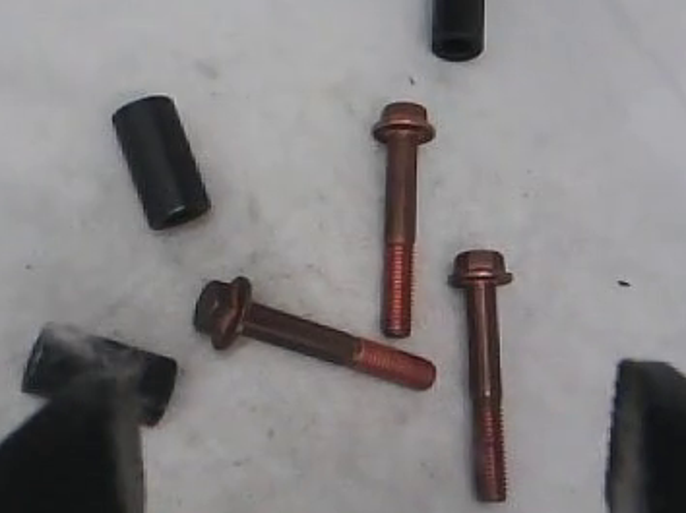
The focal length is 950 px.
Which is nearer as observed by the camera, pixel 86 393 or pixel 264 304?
pixel 86 393

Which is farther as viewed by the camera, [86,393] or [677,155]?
[677,155]

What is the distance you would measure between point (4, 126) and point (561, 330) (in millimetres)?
182

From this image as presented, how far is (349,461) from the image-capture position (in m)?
0.272

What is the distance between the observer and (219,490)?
0.833 feet

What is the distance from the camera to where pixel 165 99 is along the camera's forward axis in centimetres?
26.1

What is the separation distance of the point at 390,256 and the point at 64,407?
18.7 cm

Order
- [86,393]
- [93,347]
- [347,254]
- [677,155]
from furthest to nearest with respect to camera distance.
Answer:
[677,155] > [347,254] > [93,347] > [86,393]

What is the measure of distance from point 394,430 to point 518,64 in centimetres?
14.3

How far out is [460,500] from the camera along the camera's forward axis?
0.284 m

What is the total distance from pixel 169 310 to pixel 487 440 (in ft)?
0.327

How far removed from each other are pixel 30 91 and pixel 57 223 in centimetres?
3.8

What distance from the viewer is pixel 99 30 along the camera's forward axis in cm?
27.5

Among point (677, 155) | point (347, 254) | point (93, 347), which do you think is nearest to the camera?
point (93, 347)

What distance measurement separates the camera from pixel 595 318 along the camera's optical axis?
0.324 metres

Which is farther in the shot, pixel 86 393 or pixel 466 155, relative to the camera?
pixel 466 155

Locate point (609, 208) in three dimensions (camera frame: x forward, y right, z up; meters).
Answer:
(0.341, 0.096, 0.017)

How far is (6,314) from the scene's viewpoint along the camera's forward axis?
24.3 centimetres

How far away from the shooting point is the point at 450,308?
300 millimetres

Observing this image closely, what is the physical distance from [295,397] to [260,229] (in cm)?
4.9

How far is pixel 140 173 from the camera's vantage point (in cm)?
25.6

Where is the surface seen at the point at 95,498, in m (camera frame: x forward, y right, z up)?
(0.104, -0.026, -0.025)

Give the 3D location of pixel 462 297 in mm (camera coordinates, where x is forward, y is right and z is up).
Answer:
(303, 38, -13)
